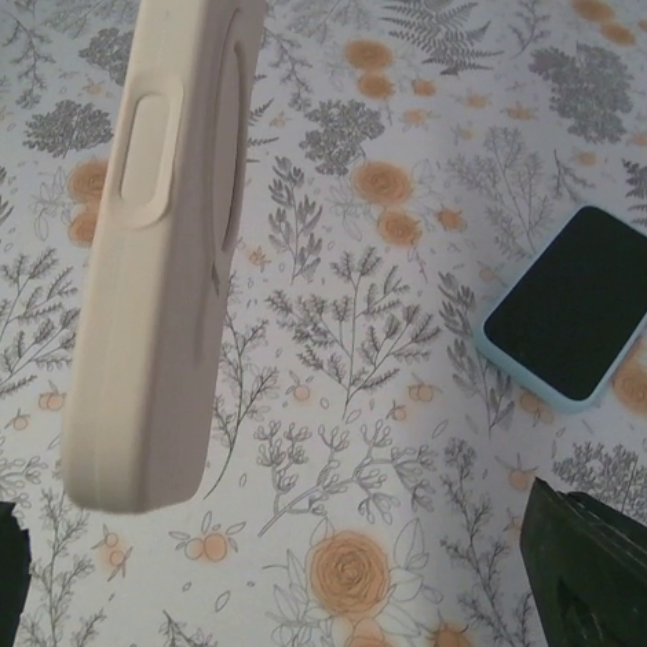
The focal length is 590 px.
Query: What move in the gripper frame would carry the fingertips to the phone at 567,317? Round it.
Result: The gripper should go 0.17 metres to the right, 0.08 metres down and 0.25 metres forward.
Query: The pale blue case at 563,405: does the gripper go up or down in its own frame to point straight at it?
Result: Go down.
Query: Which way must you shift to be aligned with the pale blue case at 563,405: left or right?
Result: I'm going with right.
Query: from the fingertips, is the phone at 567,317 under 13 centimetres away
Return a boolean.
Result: false
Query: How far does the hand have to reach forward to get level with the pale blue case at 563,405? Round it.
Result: The pale blue case at 563,405 is 0.21 metres ahead.
